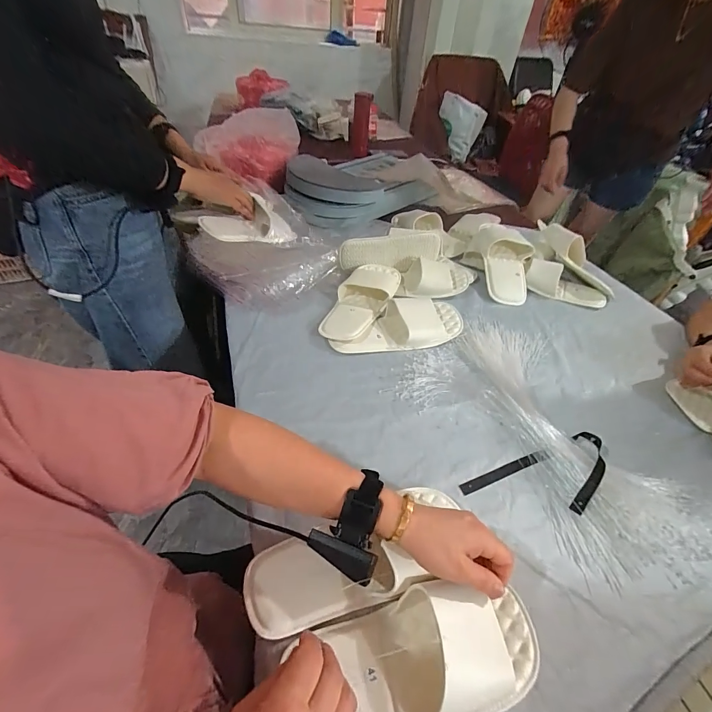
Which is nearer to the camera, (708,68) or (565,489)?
(565,489)

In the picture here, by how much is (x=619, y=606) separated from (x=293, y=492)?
0.387m

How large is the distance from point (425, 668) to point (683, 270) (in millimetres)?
1285

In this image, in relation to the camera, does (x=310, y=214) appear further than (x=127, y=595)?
Yes

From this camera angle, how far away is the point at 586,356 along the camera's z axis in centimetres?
67.7

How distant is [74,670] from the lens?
0.193 meters

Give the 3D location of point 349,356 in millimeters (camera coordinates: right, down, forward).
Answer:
(-12, 0, 639)

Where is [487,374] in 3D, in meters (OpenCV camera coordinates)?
(0.234, 0.033, 0.619)

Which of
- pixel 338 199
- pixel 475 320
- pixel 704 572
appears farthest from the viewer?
pixel 338 199

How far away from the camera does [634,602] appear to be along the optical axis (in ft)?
1.292

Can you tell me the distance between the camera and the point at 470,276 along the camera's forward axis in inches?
32.83

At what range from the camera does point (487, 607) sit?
1.121 ft

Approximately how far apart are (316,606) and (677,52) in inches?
64.81

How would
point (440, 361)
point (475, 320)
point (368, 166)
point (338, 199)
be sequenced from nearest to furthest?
point (440, 361)
point (475, 320)
point (338, 199)
point (368, 166)

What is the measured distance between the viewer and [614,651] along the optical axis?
0.359m

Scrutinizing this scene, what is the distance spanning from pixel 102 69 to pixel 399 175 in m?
0.776

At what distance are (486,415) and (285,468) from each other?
1.153 feet

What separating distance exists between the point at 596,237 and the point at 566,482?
57.27 inches

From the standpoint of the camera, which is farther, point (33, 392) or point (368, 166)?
point (368, 166)

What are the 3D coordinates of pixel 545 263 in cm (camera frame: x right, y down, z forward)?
(45.9, -22.4, 84.3)

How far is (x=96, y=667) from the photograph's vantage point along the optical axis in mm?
204

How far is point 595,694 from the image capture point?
13.19 inches

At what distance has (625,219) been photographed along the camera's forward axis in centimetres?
137.5
